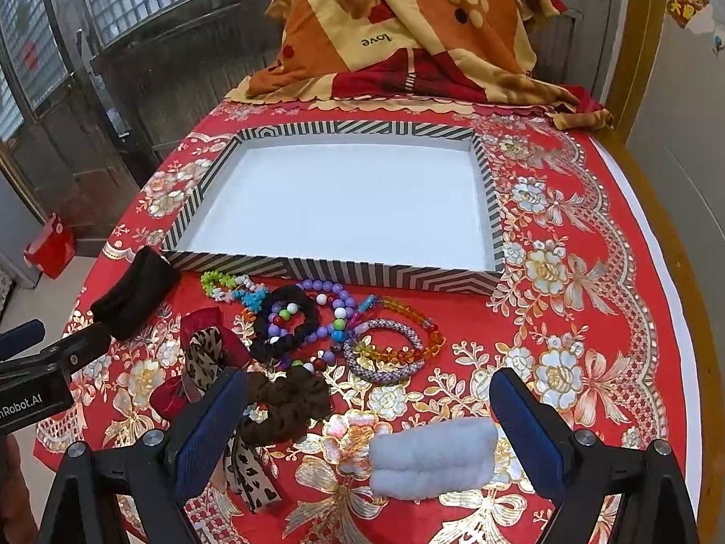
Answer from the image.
> The dark scrunchie at (x=264, y=351) — how wide is it in reality?
2.7 in
> What's the distance from my viewpoint to the dark scrunchie at (x=264, y=351)?
9.2 in
